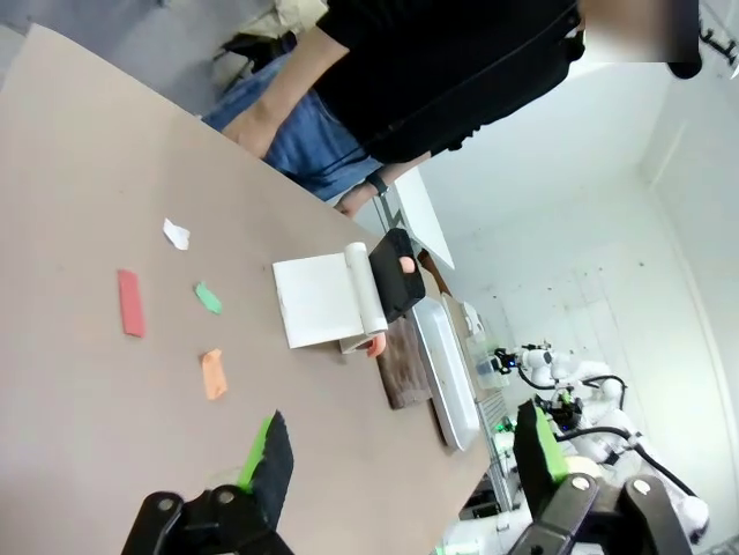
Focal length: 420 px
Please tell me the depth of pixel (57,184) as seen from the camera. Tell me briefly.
239 millimeters.
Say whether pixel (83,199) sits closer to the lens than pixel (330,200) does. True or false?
True.
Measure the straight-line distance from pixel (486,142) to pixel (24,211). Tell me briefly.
I'd say 2968 millimeters.
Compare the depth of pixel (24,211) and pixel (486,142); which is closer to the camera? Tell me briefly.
It looks like pixel (24,211) is nearer.
